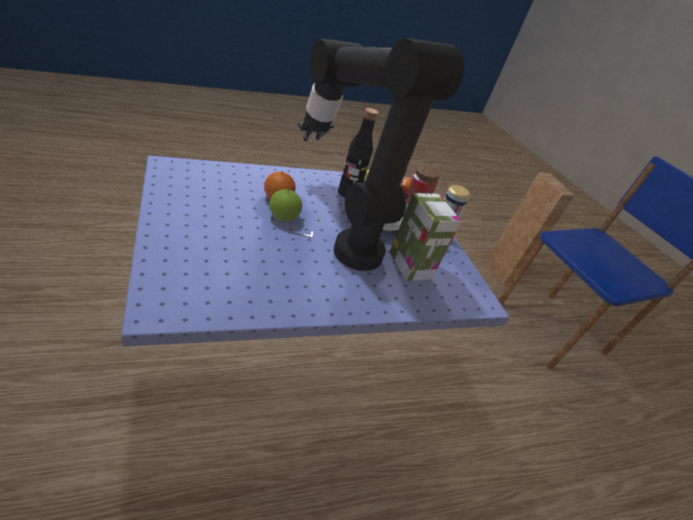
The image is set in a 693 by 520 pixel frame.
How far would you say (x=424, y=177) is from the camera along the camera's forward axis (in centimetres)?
104.8

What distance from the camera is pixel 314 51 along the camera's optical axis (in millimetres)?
903

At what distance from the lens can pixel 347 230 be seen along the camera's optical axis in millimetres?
962

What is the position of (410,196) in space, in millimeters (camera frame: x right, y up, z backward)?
(163, 163, -1092)

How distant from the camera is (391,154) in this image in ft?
2.510

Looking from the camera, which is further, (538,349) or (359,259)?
(538,349)

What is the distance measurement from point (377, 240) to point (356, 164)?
0.257 metres

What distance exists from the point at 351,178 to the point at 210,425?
2.950ft

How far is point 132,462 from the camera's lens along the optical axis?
1226mm

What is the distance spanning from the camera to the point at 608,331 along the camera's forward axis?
2224mm

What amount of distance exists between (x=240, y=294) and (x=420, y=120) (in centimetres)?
44.4

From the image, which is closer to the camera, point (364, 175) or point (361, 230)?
point (361, 230)

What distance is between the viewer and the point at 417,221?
0.880m

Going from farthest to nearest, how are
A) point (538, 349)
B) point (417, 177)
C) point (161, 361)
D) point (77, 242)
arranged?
point (538, 349), point (77, 242), point (161, 361), point (417, 177)

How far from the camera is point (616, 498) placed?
150.8 centimetres

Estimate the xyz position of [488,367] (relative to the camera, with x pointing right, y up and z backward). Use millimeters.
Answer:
(612, -460, -1835)

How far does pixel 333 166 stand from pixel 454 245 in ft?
6.260

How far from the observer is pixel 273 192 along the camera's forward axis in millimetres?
998

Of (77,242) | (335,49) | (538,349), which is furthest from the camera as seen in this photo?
(538,349)

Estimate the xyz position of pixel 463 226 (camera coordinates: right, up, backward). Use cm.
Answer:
(73.6, 20.9, -267.9)

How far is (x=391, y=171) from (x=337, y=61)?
26.4cm

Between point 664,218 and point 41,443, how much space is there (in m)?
2.379
